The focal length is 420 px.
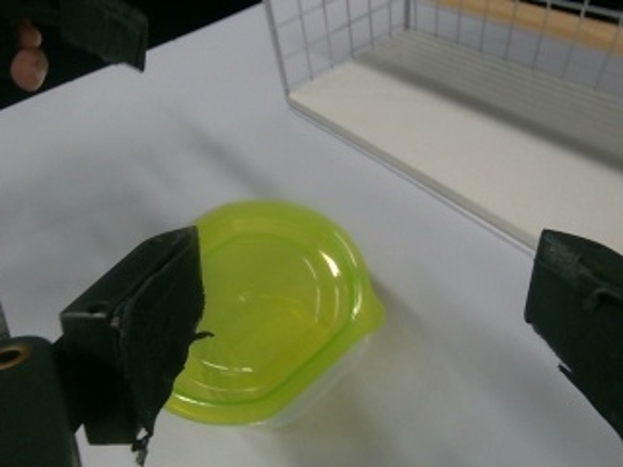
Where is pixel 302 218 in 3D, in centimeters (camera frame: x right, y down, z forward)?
(-0.4, -0.7, 20.0)

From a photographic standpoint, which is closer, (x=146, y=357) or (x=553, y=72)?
(x=146, y=357)

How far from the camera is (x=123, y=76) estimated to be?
467mm

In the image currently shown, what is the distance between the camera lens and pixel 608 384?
0.235 ft

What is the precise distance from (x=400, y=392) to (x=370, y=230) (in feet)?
0.343

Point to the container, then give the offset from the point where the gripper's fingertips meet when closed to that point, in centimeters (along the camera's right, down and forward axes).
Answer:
(271, 300), offset (-2.9, 2.2, 6.8)

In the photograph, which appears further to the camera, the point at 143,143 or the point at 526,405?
the point at 143,143

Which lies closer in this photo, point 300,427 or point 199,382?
point 199,382

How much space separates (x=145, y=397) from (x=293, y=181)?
0.250 meters

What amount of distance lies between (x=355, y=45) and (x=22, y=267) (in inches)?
13.92

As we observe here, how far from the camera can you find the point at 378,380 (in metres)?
0.208

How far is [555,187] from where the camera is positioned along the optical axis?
25.4cm

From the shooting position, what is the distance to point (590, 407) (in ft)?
0.605

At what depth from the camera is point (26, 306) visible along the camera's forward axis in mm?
271

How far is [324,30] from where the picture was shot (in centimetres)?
47.1

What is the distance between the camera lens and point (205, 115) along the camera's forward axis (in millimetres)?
391

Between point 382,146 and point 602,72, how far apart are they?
209 mm

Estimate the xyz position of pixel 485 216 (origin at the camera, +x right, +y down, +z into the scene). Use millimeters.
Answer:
(107, -10, 256)
